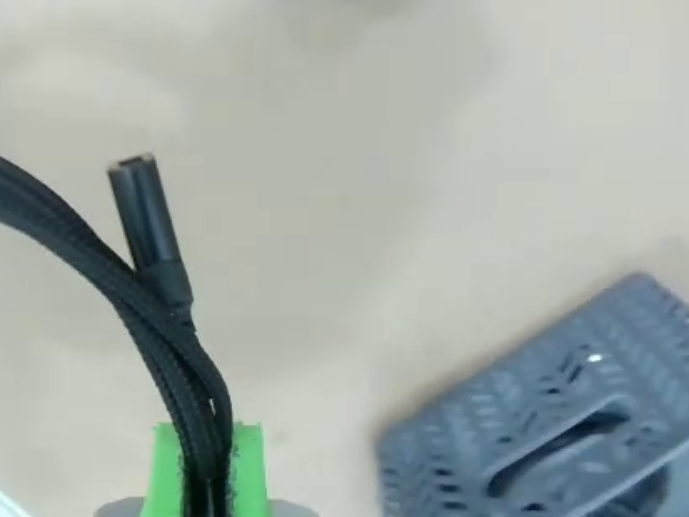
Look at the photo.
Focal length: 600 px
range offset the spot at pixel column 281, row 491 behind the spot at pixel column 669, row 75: 3.0 in
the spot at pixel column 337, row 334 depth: 12.7 in
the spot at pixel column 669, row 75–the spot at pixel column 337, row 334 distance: 9.1 in
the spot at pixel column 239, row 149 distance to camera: 10.9 in
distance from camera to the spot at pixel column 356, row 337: 12.8 in
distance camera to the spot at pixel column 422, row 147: 11.4 in
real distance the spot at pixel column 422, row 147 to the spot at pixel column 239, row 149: 3.4 in
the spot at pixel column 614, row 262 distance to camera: 12.9 in
